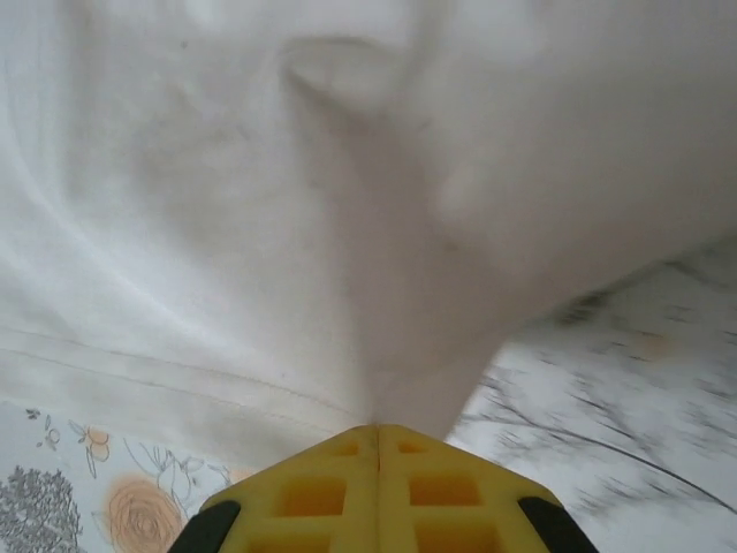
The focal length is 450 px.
depth at the spot at (506, 328):
0.144 meters
camera depth of the spot at (618, 176):
0.131 meters
viewer distance to the spot at (8, 338):
0.190 meters
the spot at (463, 43) z distance from camera:
0.132 meters
the spot at (145, 156) depth (from camera):
0.161 meters
range to the spot at (506, 218):
0.139 meters
the spot at (527, 446) depth estimate:
0.145 meters
the spot at (527, 446) distance from the spot at (145, 156):
0.165 meters
